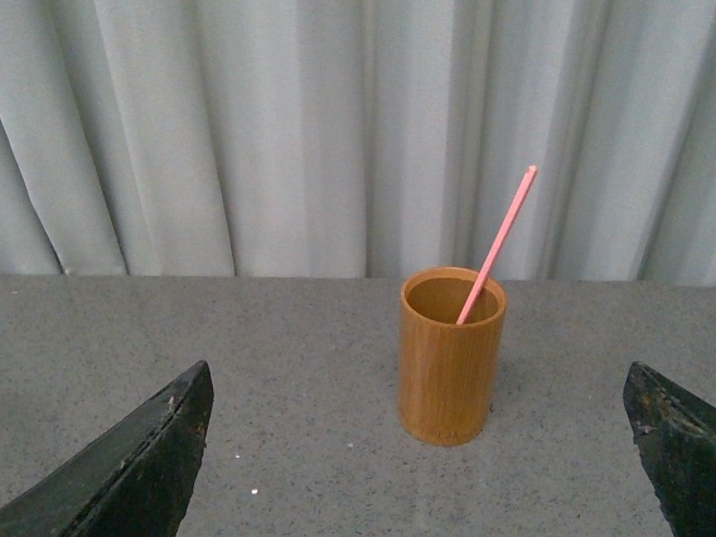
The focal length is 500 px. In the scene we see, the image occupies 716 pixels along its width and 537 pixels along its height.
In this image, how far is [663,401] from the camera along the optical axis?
0.087 meters

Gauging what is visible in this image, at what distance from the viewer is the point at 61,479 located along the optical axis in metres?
0.069

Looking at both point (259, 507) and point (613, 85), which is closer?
point (259, 507)

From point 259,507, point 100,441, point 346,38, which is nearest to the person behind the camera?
point 100,441

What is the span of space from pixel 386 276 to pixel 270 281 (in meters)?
0.157

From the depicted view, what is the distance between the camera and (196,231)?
62.3 centimetres

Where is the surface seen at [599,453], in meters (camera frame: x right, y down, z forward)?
(0.203, 0.155, 0.417)

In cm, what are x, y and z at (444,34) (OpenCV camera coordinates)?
(8.8, -23.7, 50.1)

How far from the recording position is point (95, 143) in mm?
598

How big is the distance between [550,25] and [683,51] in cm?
14.0

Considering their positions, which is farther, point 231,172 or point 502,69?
point 231,172

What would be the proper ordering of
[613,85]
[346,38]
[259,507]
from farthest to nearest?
[613,85]
[346,38]
[259,507]

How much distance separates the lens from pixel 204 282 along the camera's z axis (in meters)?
0.646

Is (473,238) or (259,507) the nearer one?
(259,507)

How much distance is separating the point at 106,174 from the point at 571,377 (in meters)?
0.579

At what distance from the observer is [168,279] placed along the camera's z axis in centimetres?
65.6

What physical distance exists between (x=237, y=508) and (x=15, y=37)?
498mm

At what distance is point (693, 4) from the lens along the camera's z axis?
1.575 ft

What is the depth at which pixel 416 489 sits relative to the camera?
0.391 m

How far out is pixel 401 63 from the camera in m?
0.541

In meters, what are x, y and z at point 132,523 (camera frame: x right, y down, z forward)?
(-0.033, 0.037, 0.074)

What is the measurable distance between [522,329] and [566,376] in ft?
0.261

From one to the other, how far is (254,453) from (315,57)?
0.382m
